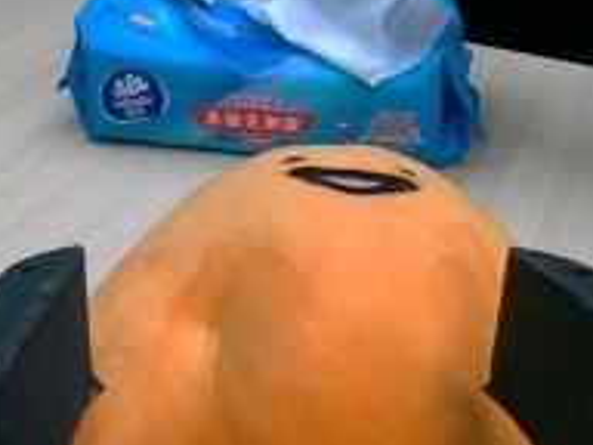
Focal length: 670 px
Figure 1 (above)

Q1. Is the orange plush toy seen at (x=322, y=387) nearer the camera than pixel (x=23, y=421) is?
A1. no

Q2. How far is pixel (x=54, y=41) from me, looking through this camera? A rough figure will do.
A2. It's 465 mm away.

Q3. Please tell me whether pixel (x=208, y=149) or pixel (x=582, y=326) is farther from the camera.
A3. Probably pixel (x=208, y=149).

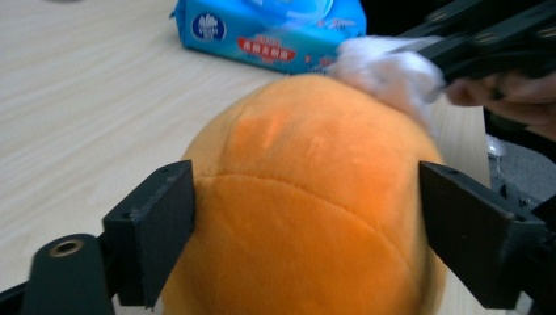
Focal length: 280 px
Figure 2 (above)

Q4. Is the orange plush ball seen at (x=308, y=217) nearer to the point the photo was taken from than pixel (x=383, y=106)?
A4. yes

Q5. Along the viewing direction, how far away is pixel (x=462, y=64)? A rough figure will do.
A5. Close to 124 mm.

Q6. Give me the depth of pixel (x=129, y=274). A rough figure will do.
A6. Close to 63 mm.

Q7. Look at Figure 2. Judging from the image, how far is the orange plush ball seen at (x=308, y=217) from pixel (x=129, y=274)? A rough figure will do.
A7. Around 46 mm.

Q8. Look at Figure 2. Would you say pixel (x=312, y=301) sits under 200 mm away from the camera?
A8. yes

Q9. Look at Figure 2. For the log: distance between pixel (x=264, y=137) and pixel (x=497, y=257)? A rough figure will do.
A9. It's about 68 mm.

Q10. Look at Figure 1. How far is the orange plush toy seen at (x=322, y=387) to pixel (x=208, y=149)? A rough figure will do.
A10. Best guess: 274 mm.

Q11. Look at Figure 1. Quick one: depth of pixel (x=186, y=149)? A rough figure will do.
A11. Its depth is about 353 mm.

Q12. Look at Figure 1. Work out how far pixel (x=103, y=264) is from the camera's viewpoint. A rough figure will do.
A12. That's 274 mm.

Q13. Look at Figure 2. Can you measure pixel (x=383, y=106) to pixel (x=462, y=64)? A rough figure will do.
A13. 42 mm or so.

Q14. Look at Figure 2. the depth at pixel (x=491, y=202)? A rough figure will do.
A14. 67 mm, roughly.

